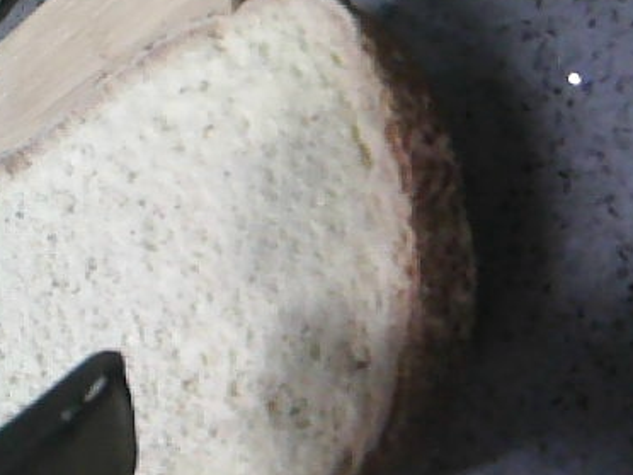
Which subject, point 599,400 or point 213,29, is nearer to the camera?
point 599,400

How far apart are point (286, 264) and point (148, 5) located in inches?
4.16

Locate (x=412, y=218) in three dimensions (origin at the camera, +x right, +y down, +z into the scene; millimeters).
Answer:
(15, -3, 128)

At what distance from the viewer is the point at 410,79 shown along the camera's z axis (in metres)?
0.141

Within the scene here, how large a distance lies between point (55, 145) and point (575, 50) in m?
0.122

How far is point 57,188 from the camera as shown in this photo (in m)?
0.200

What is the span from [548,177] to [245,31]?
64mm

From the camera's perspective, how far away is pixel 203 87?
16.8cm

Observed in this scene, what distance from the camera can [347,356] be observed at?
132 mm

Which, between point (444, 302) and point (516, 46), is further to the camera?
point (516, 46)

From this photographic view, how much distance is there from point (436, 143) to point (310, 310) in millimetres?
34

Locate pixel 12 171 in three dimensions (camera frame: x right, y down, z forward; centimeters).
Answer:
(-7.5, -1.7, 21.6)

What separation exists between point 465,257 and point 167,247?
62 mm

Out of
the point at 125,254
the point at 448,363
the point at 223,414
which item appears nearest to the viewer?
the point at 448,363

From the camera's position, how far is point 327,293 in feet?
0.448

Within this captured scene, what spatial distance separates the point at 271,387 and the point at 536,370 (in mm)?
45

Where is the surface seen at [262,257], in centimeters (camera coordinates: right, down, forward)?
(-0.9, 0.3, 14.8)

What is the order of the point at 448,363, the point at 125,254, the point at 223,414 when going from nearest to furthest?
the point at 448,363 < the point at 223,414 < the point at 125,254

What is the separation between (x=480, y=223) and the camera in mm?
156

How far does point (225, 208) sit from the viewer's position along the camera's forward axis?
15.7 centimetres

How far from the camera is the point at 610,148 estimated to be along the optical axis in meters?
0.140

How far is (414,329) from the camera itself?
0.410ft

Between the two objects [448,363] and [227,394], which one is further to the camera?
[227,394]
